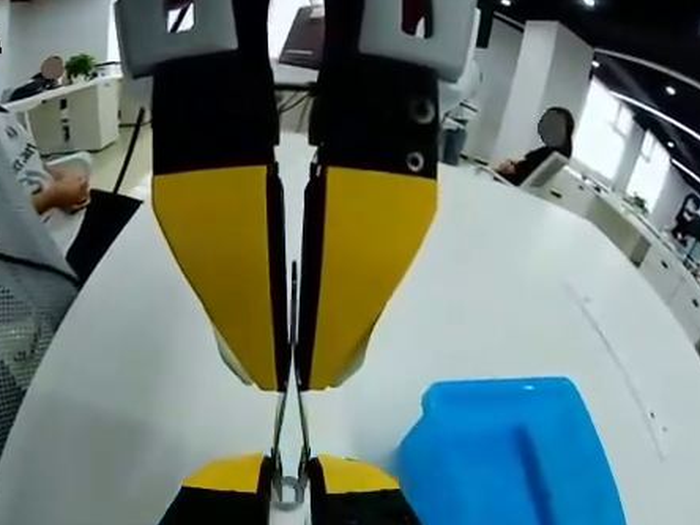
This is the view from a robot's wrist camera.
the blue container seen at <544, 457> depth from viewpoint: 16.8 centimeters.
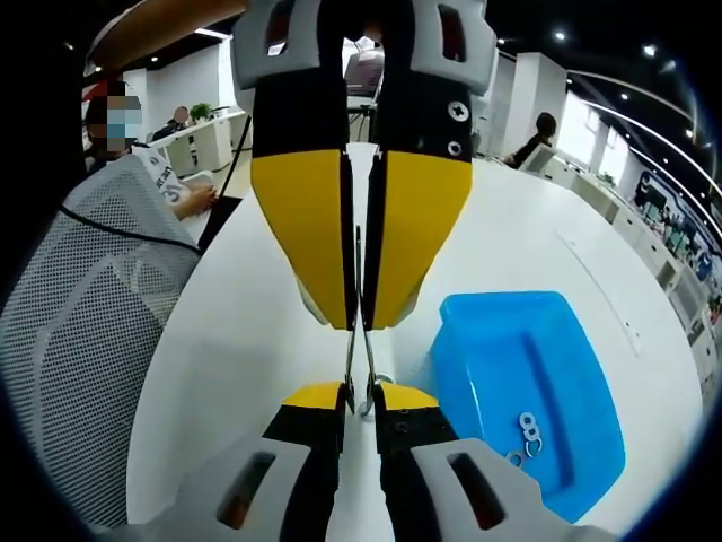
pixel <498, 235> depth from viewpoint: 30.9 centimeters.
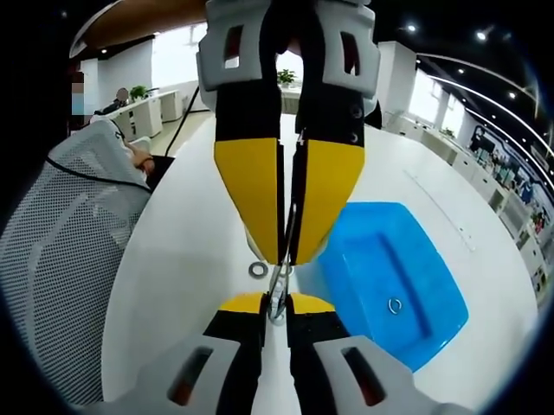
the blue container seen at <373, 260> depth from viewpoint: 18.8 centimeters.
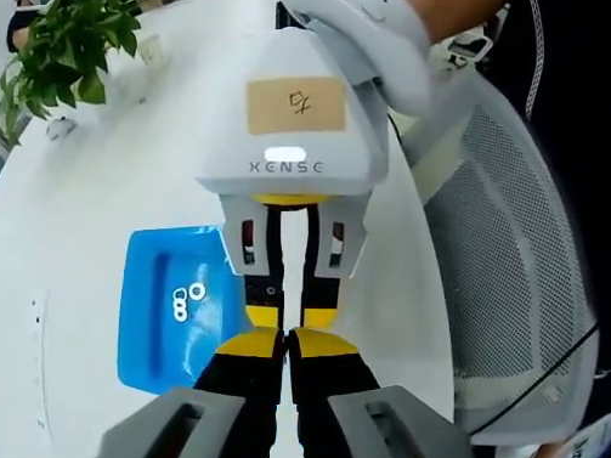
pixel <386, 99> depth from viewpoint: 7.4 centimeters.
